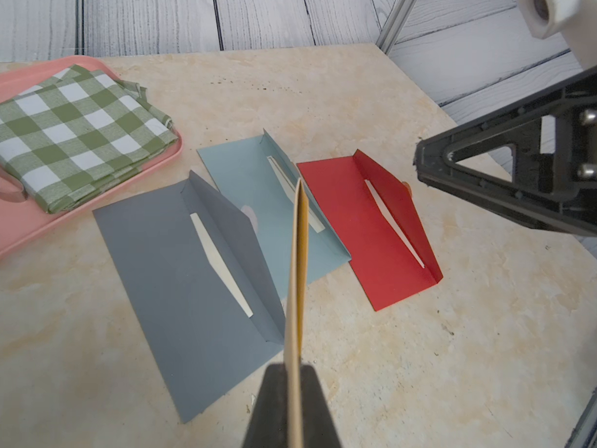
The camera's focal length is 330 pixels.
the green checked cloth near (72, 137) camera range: 37.2 centimeters.
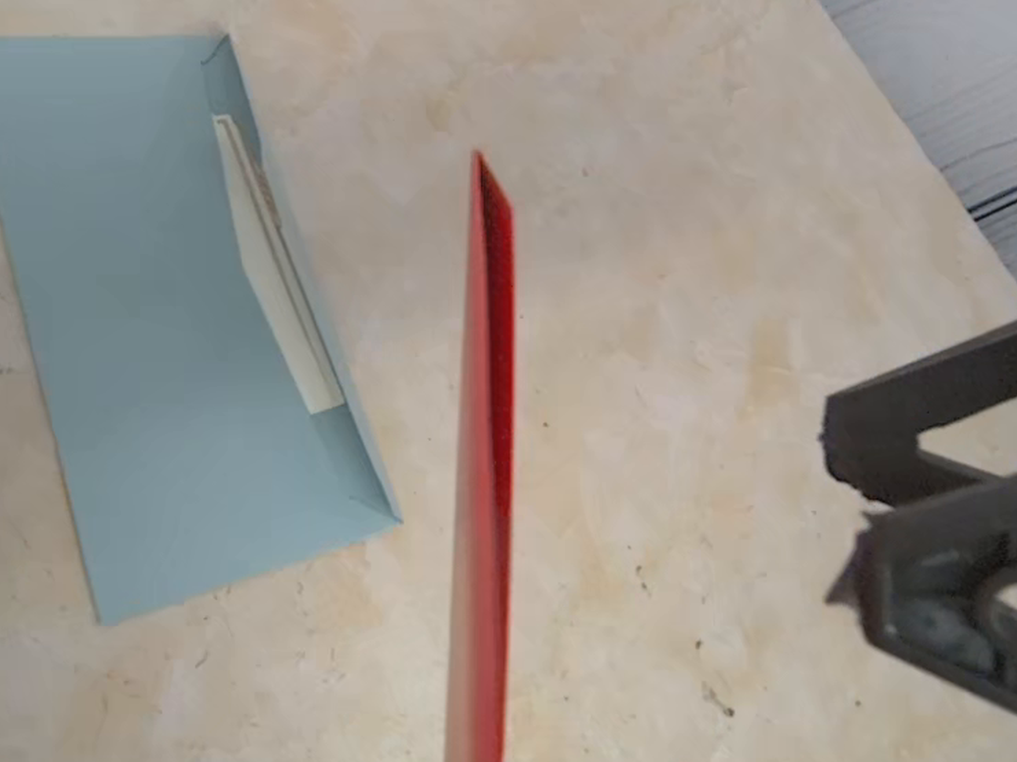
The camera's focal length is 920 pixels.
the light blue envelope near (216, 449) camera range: 33.0 centimeters.
